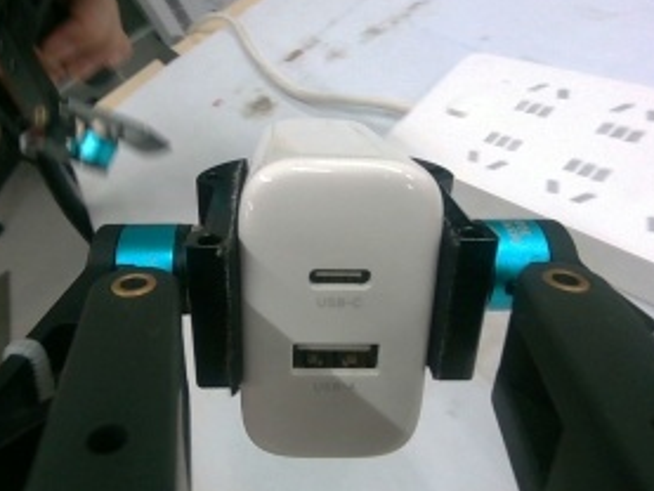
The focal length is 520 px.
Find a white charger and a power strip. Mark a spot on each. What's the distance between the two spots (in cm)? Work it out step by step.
White charger: at (338, 223), depth ≈ 8.5 cm
Power strip: at (631, 161), depth ≈ 21.6 cm
Offset in the image plane ≈ 14.2 cm
Depth offset = 21.6 − 8.5 = 13.1 cm
Distance = √(offset in the image plane² + depth offset²) = √(14.2² + 13.1²) = 19.3 cm
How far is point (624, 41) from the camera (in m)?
0.30
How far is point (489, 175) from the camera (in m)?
0.24
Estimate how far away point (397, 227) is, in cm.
8.5
